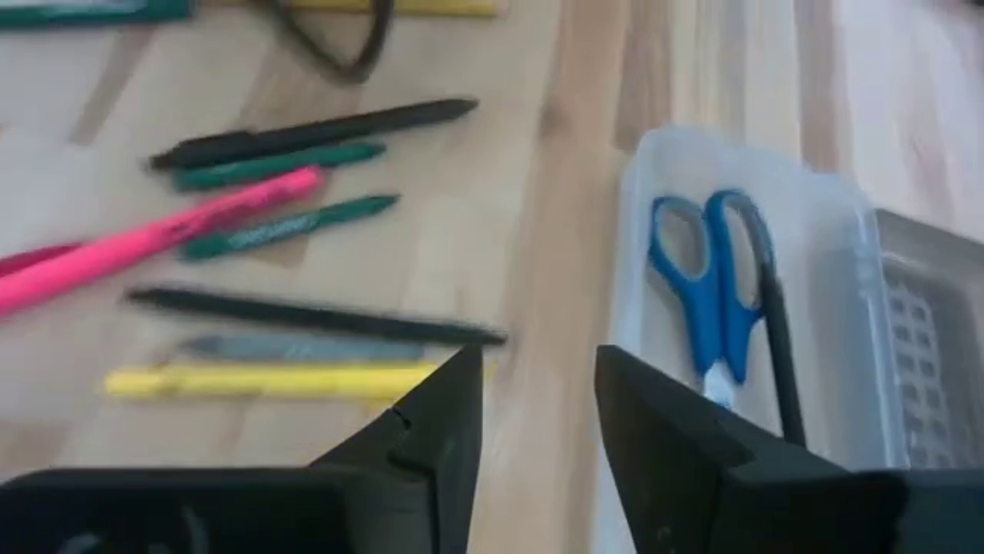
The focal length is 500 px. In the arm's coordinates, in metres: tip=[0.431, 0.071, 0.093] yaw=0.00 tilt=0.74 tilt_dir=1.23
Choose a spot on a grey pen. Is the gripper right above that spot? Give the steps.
Grey pen: at (268, 347)
Where the gripper would land: (445, 405)
Gap right in the image ≈ -0.070 m
Gap up in the image ≈ 0.020 m
Image right, in the arm's axes = (cos(yaw), sin(yaw)) = (cos(0.00), sin(0.00)) = (1.000, 0.000)
Image up, in the arm's axes = (-sin(yaw), cos(yaw)) = (0.000, 1.000)
Move = gap right × image right + gap up × image up = -0.070 × (1.000, 0.000) + 0.020 × (0.000, 1.000) = (-0.070, 0.020) m
Target = tip + move = (0.431, 0.071) + (-0.070, 0.020) = (0.361, 0.091) m
Distance to move = √((-0.070)² + 0.020²) = 0.073 m
Lined up (within 0.02 m)? 0.073 ≥ 0.02, so no
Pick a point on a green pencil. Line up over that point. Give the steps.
Green pencil: at (240, 171)
Where the gripper would land: (445, 405)
Gap right in the image ≈ -0.090 m
Gap up in the image ≈ 0.092 m
Image right, in the arm's axes = (cos(yaw), sin(yaw)) = (cos(0.00), sin(0.00)) = (1.000, 0.000)
Image up, in the arm's axes = (-sin(yaw), cos(yaw)) = (0.000, 1.000)
Move = gap right × image right + gap up × image up = -0.090 × (1.000, 0.000) + 0.092 × (0.000, 1.000) = (-0.090, 0.092) m
Target = tip + move = (0.431, 0.071) + (-0.090, 0.092) = (0.341, 0.163) m
Distance to move = √((-0.090)² + 0.092²) = 0.129 m
Lined up already (within 0.02 m)? 0.129 ≥ 0.02, so no
